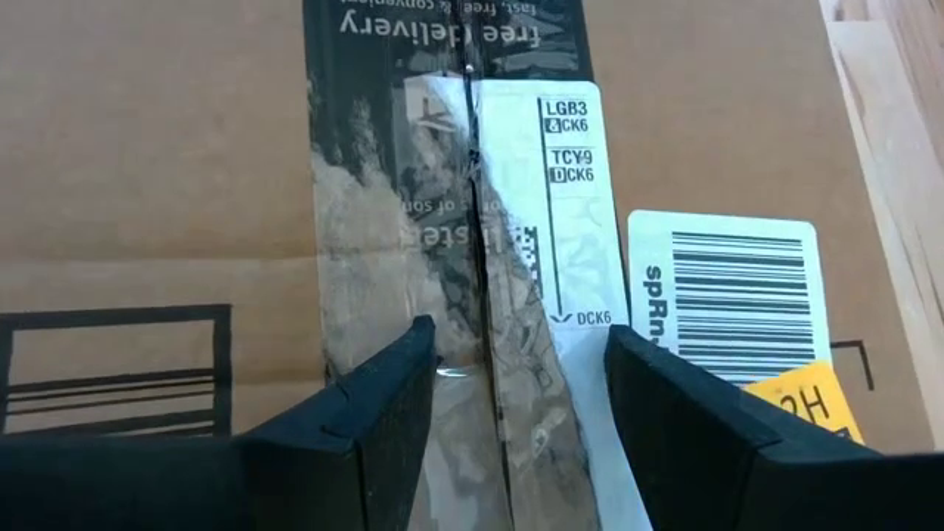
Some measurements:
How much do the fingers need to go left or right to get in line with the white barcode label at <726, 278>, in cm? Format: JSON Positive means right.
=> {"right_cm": 5.0}
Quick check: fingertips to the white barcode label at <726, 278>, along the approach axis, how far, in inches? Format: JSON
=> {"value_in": 0.4}
